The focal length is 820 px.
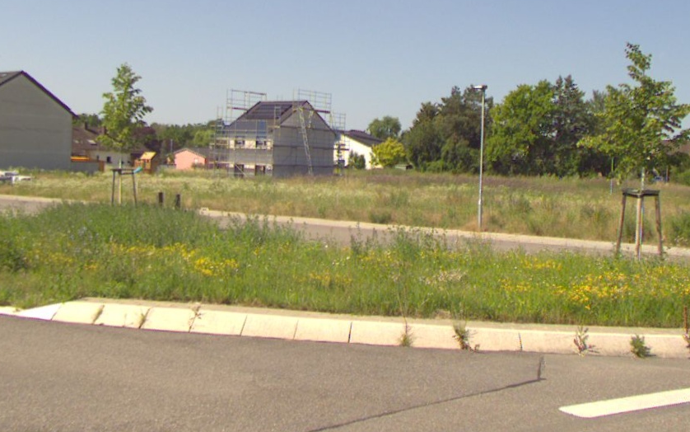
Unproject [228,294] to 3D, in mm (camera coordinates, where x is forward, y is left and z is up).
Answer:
(8497, 1225, -788)

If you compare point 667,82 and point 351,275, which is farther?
point 667,82

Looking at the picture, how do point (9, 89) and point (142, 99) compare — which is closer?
point (142, 99)

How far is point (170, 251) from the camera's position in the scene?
10.6 metres

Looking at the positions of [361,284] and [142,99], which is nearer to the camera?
[361,284]

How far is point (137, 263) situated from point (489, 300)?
4182 mm

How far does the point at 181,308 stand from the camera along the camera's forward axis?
25.8 ft

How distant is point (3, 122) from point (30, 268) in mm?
58443

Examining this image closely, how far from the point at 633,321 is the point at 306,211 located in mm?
26782

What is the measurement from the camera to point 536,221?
28511 millimetres

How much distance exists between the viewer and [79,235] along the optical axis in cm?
1039

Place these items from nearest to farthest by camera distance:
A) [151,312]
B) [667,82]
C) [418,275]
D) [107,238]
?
1. [151,312]
2. [418,275]
3. [107,238]
4. [667,82]

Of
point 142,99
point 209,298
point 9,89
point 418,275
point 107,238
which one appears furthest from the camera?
point 9,89

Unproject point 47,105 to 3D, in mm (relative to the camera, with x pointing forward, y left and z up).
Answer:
(66557, 24837, 8912)

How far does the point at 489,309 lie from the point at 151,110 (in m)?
18.4

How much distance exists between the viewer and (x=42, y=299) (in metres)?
8.52

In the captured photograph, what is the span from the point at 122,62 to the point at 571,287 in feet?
60.0

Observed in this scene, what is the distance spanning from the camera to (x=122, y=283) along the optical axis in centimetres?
860

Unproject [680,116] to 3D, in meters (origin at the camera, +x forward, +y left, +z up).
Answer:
(15.25, -6.09, 1.76)

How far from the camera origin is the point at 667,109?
15801 millimetres

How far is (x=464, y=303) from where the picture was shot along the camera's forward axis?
805 cm

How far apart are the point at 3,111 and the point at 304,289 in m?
61.6

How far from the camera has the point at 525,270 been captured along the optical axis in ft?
31.6
